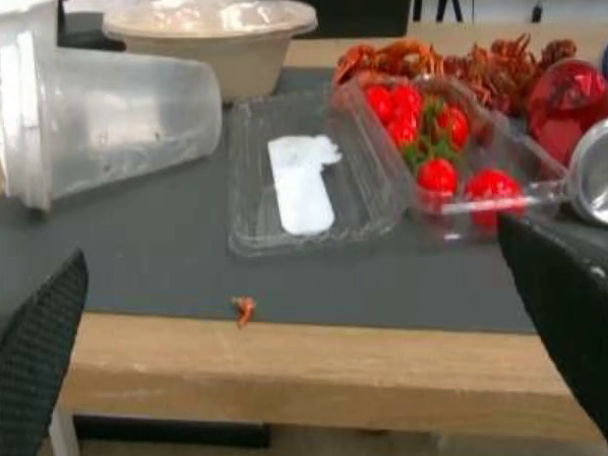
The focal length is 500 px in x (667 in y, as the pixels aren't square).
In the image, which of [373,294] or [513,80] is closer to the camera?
[373,294]

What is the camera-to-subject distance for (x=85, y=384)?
23.0 cm

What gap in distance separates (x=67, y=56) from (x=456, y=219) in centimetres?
25.9

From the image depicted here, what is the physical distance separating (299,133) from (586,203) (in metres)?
0.207

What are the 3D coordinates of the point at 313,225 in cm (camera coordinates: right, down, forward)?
(0.5, -0.1, 32.2)

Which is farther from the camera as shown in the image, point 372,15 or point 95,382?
point 372,15

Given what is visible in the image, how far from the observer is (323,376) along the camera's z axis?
0.766 ft

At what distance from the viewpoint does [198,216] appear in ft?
1.088

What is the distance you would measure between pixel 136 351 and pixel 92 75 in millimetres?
160

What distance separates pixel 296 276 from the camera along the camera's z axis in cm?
28.6

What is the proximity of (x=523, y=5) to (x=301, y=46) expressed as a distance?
2.535 metres

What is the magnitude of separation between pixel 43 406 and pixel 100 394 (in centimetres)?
15.3

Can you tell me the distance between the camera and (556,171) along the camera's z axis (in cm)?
32.4

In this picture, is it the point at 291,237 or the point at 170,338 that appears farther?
the point at 291,237

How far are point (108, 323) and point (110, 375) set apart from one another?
2.8 cm

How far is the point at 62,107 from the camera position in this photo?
29.9 centimetres

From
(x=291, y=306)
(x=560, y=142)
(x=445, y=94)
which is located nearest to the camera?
(x=291, y=306)

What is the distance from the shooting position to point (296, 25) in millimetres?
467

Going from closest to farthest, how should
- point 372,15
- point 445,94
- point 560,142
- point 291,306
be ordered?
point 291,306 → point 560,142 → point 445,94 → point 372,15

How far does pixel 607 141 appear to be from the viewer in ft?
1.068

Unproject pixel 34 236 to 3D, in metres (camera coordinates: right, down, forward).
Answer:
(-0.172, 0.004, 0.302)

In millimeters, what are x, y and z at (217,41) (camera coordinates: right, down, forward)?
(-77, -124, 434)

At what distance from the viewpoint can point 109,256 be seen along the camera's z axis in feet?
0.955
